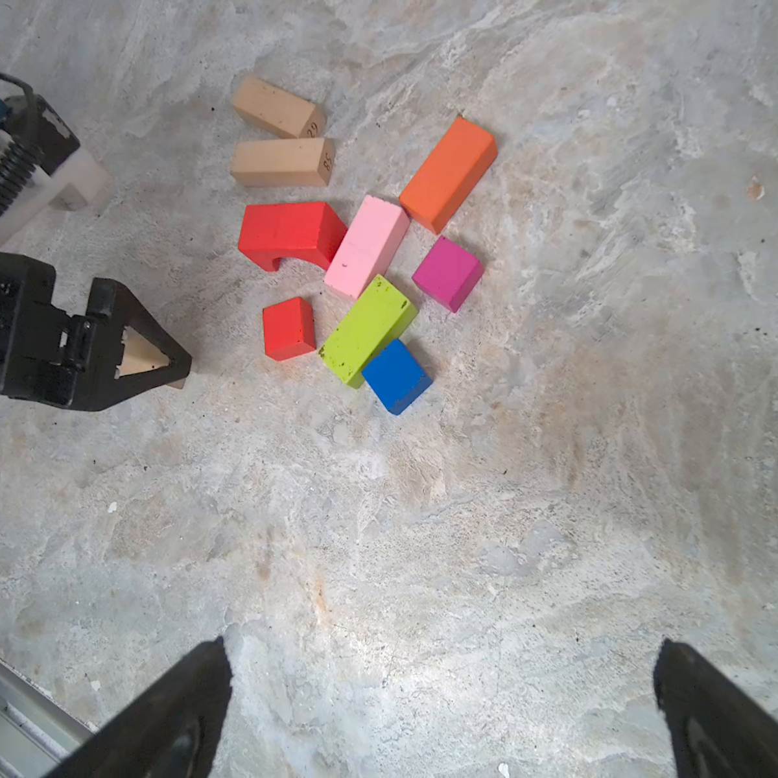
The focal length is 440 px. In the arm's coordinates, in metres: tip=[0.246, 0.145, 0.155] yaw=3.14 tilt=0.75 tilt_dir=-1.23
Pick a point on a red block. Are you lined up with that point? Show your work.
Red block: at (299, 231)
Spot straight below the gripper: (517, 585)
Error right in the picture ≈ -0.123 m
Error up in the picture ≈ 0.198 m
Picture right, in the arm's axes = (cos(yaw), sin(yaw)) = (cos(3.14), sin(3.14)) = (-1.000, 0.002)
Picture up, in the arm's axes = (-sin(yaw), cos(yaw)) = (-0.002, -1.000)
Move = error right × picture right + error up × picture up = -0.123 × (-1.000, 0.002) + 0.198 × (-0.002, -1.000) = (0.123, -0.198) m
Goal = tip + move = (0.246, 0.145) + (0.123, -0.198) = (0.369, -0.053) m
Length of the move = √(0.123² + (-0.198)²) = 0.233 m
Lined up (within 0.02 m)? 0.233 ≥ 0.02, so no
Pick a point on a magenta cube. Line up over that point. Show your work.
Magenta cube: at (446, 277)
Spot straight below the gripper: (517, 585)
Error right in the picture ≈ -0.032 m
Error up in the picture ≈ 0.161 m
Picture right, in the arm's axes = (cos(yaw), sin(yaw)) = (cos(3.14), sin(3.14)) = (-1.000, 0.002)
Picture up, in the arm's axes = (-sin(yaw), cos(yaw)) = (-0.002, -1.000)
Move = error right × picture right + error up × picture up = -0.032 × (-1.000, 0.002) + 0.161 × (-0.002, -1.000) = (0.032, -0.161) m
Goal = tip + move = (0.246, 0.145) + (0.032, -0.161) = (0.278, -0.016) m
Length of the move = √(0.032² + (-0.161)²) = 0.164 m
Already lined up (within 0.02 m)? 0.164 ≥ 0.02, so no
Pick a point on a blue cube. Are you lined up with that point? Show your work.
Blue cube: at (394, 374)
Spot straight below the gripper: (517, 585)
Error right in the picture ≈ -0.064 m
Error up in the picture ≈ 0.109 m
Picture right, in the arm's axes = (cos(yaw), sin(yaw)) = (cos(3.14), sin(3.14)) = (-1.000, 0.002)
Picture up, in the arm's axes = (-sin(yaw), cos(yaw)) = (-0.002, -1.000)
Move = error right × picture right + error up × picture up = -0.064 × (-1.000, 0.002) + 0.109 × (-0.002, -1.000) = (0.064, -0.109) m
Goal = tip + move = (0.246, 0.145) + (0.064, -0.109) = (0.310, 0.036) m
Length of the move = √(0.064² + (-0.109)²) = 0.126 m
Lined up (within 0.02 m)? 0.126 ≥ 0.02, so no
